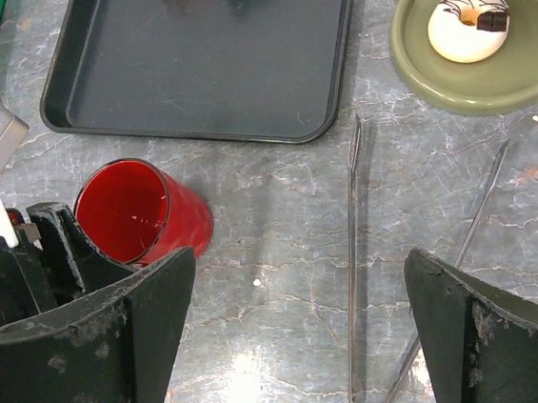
- Say the red mug is blown leftward. Does it drift toward the edge or the middle of the image?
- the edge
- If the image is turned a quarter turn clockwise, does the white iced doughnut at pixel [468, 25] end up lower or higher than the red mug?
- lower
- If the camera pans left, will the white iced doughnut drift toward the middle of the frame?
- no
